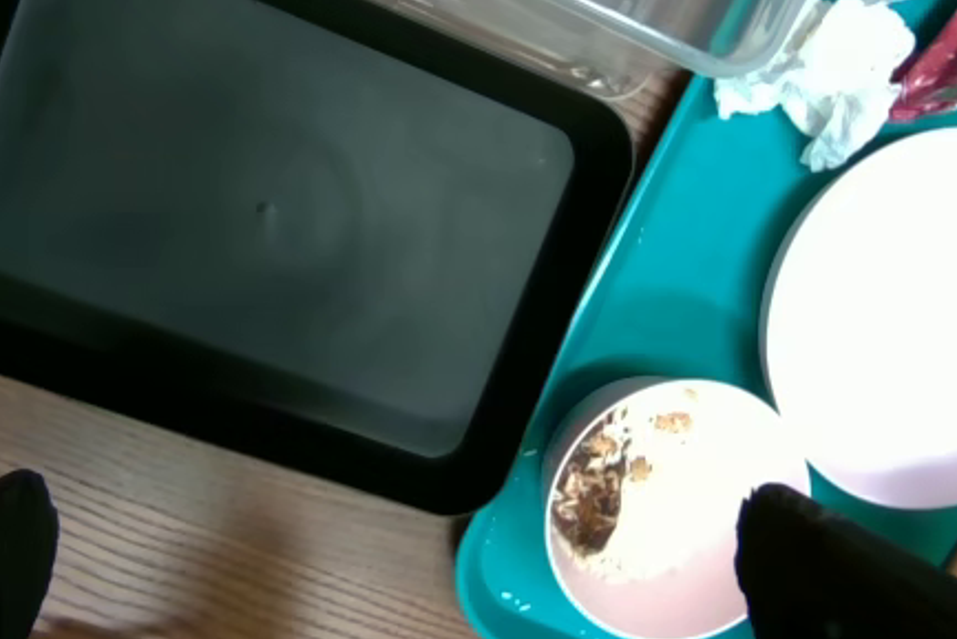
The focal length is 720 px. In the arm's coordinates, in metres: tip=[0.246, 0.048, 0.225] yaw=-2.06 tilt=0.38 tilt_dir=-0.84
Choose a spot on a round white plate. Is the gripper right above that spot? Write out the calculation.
Round white plate: at (936, 310)
Going straight down, the gripper lands at: (330, 282)
Gap right in the image ≈ 0.302 m
Gap up in the image ≈ -0.016 m
Image right, in the arm's axes = (cos(yaw), sin(yaw)) = (cos(-2.06), sin(-2.06)) = (-0.470, -0.883)
Image up, in the arm's axes = (-sin(yaw), cos(yaw)) = (0.883, -0.470)
Move = gap right · image right + gap up · image up = 0.302 · (-0.470, -0.883) + (-0.016) · (0.883, -0.470) = (-0.156, -0.259) m
Goal = tip + move = (0.246, 0.048) + (-0.156, -0.259) = (0.090, -0.211) m
Length of the move = √((-0.156)² + (-0.259)²) = 0.302 m
Lined up (within 0.02 m)? 0.302 ≥ 0.02, so no
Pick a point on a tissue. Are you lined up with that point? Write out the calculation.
Tissue: at (827, 78)
Going straight down, the gripper lands at: (330, 282)
Gap right in the image ≈ 0.216 m
Gap up in the image ≈ 0.092 m
Image right, in the arm's axes = (cos(yaw), sin(yaw)) = (cos(-2.06), sin(-2.06)) = (-0.470, -0.883)
Image up, in the arm's axes = (-sin(yaw), cos(yaw)) = (0.883, -0.470)
Move = gap right · image right + gap up · image up = 0.216 · (-0.470, -0.883) + 0.092 · (0.883, -0.470) = (-0.020, -0.234) m
Goal = tip + move = (0.246, 0.048) + (-0.020, -0.234) = (0.226, -0.186) m
Length of the move = √((-0.020)² + (-0.234)²) = 0.235 m
Lined up (within 0.02 m)? 0.235 ≥ 0.02, so no
